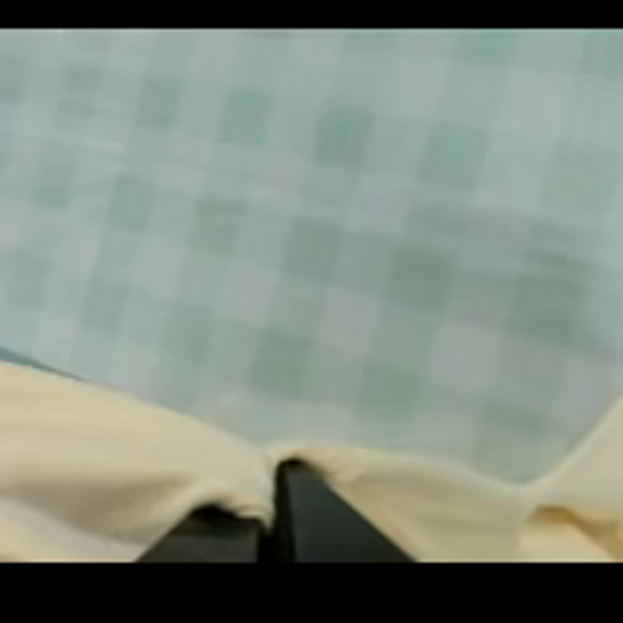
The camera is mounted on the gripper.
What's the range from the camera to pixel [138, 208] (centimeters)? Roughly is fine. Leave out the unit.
57
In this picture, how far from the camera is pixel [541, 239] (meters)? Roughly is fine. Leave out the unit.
0.46
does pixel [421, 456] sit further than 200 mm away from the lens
yep
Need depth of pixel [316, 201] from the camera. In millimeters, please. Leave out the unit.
515
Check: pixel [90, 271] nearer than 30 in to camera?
yep
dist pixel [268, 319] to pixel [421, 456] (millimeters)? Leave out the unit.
142
